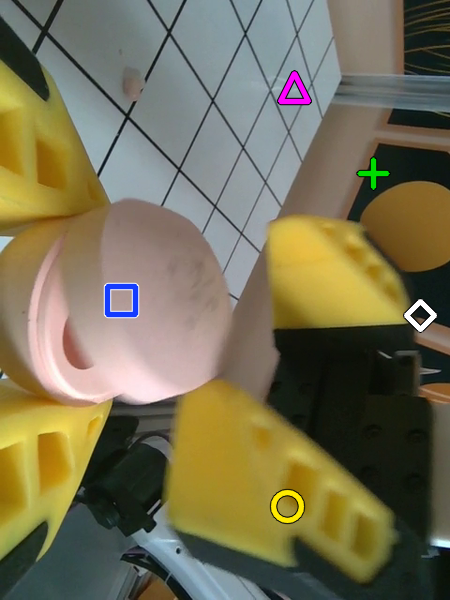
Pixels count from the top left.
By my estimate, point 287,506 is 8 centimeters from the camera.
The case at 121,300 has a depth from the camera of 6 centimeters.
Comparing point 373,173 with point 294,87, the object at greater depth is point 373,173.
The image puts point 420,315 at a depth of 64 centimeters.
